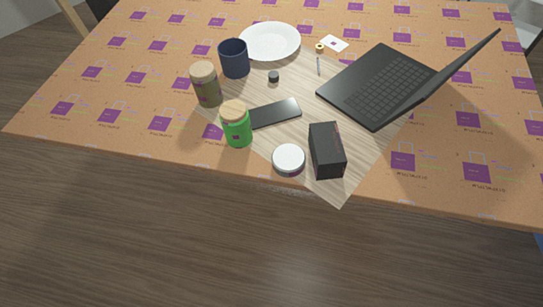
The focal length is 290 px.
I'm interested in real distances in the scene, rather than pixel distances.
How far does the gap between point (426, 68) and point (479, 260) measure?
1.11 meters

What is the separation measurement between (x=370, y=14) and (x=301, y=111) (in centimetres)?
54.1

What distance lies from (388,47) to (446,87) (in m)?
0.22

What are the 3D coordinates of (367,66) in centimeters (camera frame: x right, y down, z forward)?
(29.6, -27.0, 90.7)

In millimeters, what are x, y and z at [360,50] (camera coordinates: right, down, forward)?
(292, -339, 967)

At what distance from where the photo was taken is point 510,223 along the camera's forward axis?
2.070 ft

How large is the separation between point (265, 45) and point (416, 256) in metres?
1.25

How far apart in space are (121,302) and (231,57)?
132.1 cm

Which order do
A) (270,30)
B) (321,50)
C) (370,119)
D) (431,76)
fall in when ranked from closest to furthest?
(370,119)
(431,76)
(321,50)
(270,30)

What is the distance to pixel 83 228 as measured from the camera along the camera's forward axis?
1.67 m

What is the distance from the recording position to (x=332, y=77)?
889 millimetres

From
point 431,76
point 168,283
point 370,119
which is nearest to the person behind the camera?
point 370,119

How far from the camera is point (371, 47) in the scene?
97.4 cm

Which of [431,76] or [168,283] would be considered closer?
[431,76]

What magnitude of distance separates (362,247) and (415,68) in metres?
0.97

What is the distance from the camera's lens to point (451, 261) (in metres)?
1.45

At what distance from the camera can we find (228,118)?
2.236ft

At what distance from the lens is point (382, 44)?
0.96 metres

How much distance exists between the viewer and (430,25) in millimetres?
1018

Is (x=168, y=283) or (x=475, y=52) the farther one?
(x=168, y=283)

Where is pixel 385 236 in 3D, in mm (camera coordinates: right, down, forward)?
(598, 437, 1534)

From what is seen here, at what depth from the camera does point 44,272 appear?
5.067 feet

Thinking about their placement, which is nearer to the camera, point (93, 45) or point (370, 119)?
point (370, 119)
